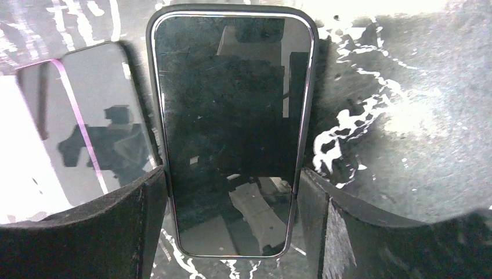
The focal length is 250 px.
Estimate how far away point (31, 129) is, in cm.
25.6
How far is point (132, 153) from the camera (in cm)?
21.6
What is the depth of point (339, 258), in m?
0.077
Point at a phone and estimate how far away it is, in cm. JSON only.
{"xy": [232, 52], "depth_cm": 11.0}
